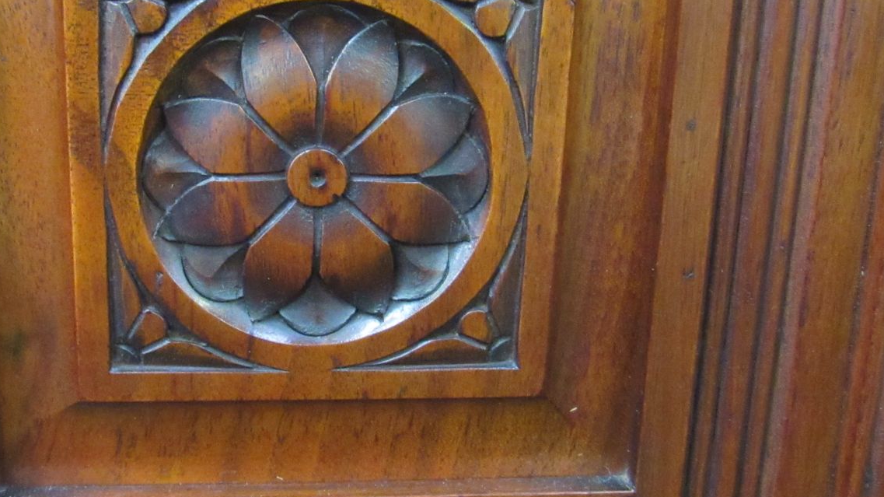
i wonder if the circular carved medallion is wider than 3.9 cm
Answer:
yes
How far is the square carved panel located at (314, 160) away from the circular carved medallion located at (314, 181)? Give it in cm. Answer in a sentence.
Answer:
The 3D distance between the square carved panel located at (314, 160) and the circular carved medallion located at (314, 181) comes to 0.5 cm.
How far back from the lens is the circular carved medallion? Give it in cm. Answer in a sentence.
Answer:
From the lens, the circular carved medallion is about 23.7 cm away.
